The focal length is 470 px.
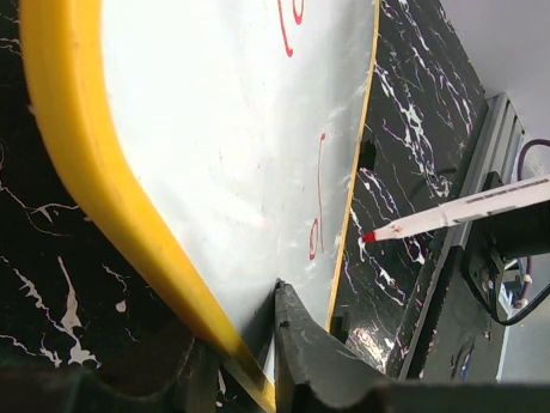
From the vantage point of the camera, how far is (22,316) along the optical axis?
0.192 meters

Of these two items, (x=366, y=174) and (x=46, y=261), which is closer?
(x=46, y=261)

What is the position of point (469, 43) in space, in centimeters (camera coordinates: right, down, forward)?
(28.8, -24.1, 72.0)

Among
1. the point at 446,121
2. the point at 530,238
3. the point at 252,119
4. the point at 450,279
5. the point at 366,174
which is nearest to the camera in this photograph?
the point at 252,119

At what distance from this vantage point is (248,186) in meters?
0.124

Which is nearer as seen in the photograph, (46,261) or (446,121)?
(46,261)

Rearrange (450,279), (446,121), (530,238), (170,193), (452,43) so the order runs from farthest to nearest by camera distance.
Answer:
(452,43)
(446,121)
(530,238)
(450,279)
(170,193)

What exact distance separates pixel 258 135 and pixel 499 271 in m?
0.516

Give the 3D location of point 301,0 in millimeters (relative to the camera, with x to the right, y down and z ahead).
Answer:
(9, -68, 159)

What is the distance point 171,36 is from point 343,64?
5.81 inches

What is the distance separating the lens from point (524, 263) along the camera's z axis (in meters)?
0.604

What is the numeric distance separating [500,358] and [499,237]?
0.129 m

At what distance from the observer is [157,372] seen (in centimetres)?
7.1

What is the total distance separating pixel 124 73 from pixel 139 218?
0.022 m

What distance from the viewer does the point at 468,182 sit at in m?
0.570

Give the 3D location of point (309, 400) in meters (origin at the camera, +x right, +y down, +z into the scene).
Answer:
(0.004, 0.025, 0.060)

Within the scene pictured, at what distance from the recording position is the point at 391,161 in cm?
45.1

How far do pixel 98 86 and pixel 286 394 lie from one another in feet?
0.192

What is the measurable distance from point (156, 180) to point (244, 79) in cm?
4.9

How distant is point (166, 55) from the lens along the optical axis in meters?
0.084

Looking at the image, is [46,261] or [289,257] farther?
[46,261]

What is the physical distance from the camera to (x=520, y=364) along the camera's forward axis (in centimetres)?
53.0

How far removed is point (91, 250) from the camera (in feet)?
0.733
